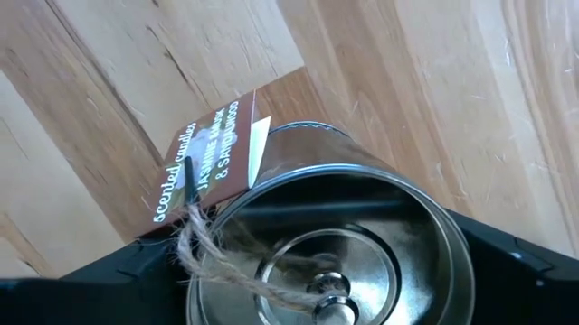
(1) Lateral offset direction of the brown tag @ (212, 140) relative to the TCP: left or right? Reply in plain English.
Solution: Aligning the TCP with the brown tag @ (212, 140) requires a shift to the left.
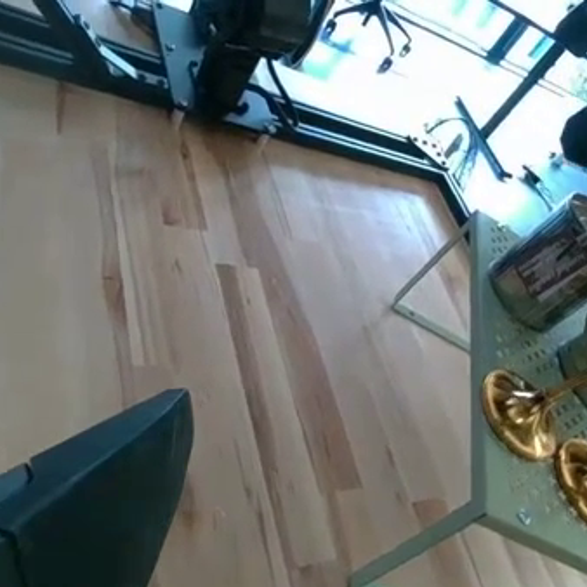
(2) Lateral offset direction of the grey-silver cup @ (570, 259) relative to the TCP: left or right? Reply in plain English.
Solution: Aligning the TCP with the grey-silver cup @ (570, 259) requires a shift to the right.
